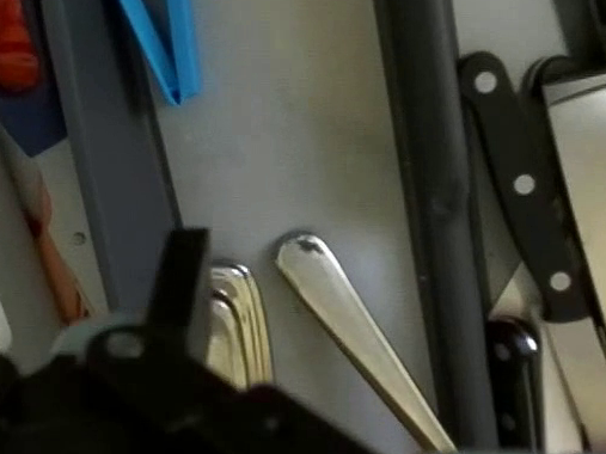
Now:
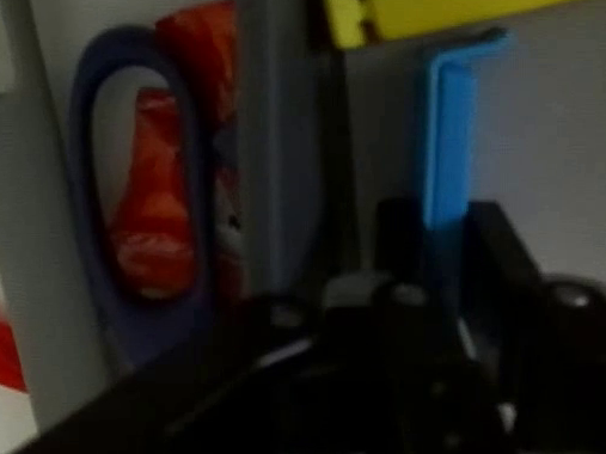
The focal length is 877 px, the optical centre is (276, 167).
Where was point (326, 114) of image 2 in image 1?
out of view
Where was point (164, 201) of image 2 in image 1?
[15, 30]
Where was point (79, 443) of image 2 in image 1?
on the gripper
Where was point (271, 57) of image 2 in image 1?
out of view
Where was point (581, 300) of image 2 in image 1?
on the gripper
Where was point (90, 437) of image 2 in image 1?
on the gripper
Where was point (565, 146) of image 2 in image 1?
out of view
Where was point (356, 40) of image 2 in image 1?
out of view
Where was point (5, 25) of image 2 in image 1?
out of view
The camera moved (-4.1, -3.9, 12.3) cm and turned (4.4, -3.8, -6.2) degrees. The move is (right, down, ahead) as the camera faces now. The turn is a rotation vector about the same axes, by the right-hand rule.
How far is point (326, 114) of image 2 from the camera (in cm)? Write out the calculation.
In image 1: out of view, so can't triangulate
Estimated depth ≈ 17.2 cm
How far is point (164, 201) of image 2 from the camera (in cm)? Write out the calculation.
In image 1: (15, 30)
Lens distortion: small
Without the rotation = (15, 30) rotated by (-4.4, 3.8, 6.2) degrees = (92, 76)
Disparity in y = 76 - 201 = -125 px
Pixels from centre = 76 - 167 = -91 px
Depth = (focal length · move down - pixels from centre · move ahead) / disparity = (877 · (-3.9) - (-91) · 12.3) / (-125) = (-3420.3 - (-1119.3)) / (-125) = -2301 / (-125) = 18.4 cm
